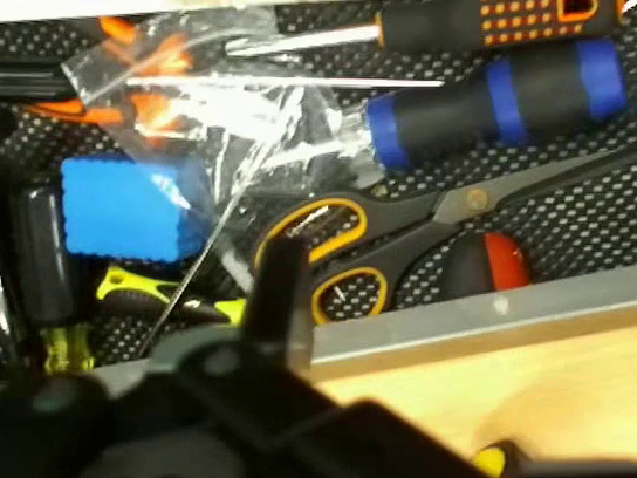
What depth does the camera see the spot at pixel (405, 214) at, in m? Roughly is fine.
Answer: 0.41
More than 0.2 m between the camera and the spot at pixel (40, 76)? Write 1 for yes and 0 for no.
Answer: 1
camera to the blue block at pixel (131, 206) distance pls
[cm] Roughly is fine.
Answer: 41
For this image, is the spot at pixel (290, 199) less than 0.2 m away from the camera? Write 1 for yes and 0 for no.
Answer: 0
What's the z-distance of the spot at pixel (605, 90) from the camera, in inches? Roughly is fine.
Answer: 14
